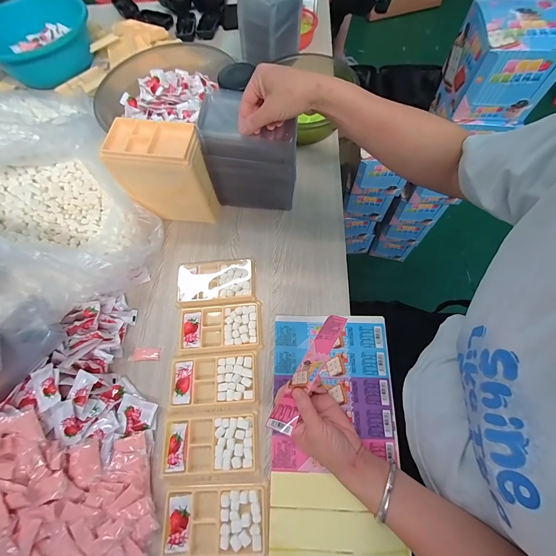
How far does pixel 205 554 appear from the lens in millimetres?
339

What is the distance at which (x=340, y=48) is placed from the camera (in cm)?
136.9

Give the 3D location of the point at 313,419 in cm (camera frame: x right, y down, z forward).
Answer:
(4.2, 16.8, 33.6)

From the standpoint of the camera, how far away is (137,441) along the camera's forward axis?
15.46 inches

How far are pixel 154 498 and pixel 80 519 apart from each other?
3.30 inches

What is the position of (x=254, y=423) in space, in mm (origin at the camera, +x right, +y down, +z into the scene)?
(-33, 203, 395)

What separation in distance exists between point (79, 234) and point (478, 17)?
34.38 inches

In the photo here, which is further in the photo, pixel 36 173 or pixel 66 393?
pixel 36 173

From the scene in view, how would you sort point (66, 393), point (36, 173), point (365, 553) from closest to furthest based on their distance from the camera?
point (365, 553) < point (66, 393) < point (36, 173)

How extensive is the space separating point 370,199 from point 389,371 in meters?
0.608

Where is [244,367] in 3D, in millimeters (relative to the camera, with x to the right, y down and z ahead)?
(-50, 136, 427)

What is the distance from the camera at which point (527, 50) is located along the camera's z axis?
0.489 m

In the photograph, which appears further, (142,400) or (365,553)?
(142,400)

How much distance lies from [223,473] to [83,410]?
21.6 cm

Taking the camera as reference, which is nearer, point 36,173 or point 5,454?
point 5,454

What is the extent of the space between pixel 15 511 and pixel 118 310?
10.61 inches

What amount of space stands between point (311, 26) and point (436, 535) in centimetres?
106.9

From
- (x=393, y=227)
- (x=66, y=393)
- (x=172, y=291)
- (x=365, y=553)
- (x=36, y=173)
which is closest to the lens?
(x=365, y=553)

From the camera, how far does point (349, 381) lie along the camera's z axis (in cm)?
41.7

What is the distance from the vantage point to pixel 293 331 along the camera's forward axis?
0.449 m

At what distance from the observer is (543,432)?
0.716ft

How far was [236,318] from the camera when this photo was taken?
45.9 cm

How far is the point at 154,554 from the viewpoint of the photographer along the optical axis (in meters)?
0.347
